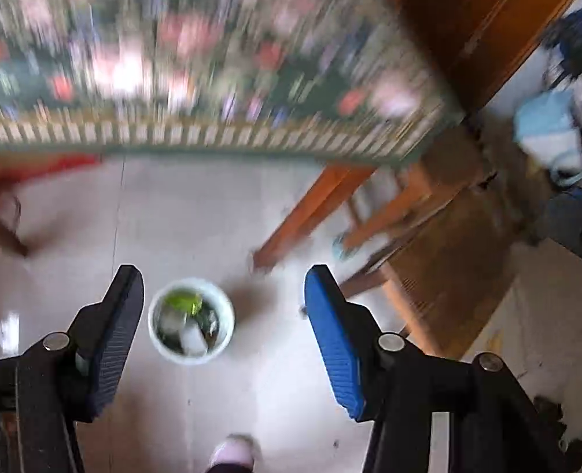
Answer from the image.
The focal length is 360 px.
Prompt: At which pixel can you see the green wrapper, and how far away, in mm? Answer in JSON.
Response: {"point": [184, 302], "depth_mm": 794}

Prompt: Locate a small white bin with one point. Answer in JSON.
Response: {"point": [191, 354]}

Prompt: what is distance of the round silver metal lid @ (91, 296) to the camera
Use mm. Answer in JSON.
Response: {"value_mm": null}

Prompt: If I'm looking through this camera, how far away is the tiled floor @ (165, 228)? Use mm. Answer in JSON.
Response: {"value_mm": 948}

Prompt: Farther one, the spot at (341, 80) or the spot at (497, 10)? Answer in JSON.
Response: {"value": "spot at (497, 10)"}

